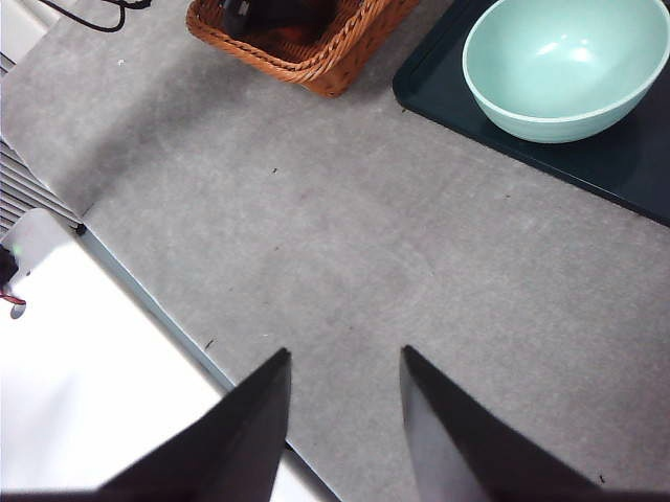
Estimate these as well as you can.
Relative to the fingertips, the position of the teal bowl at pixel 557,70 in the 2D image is higher.
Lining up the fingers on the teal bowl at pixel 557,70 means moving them 158 mm right and 69 mm up.
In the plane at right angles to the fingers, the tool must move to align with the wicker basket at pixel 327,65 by 13 mm left and 73 mm up.
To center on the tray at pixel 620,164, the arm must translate right.
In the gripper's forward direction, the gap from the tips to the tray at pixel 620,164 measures 205 mm.
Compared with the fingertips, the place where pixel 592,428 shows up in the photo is lower.
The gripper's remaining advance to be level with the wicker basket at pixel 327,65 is 282 mm.
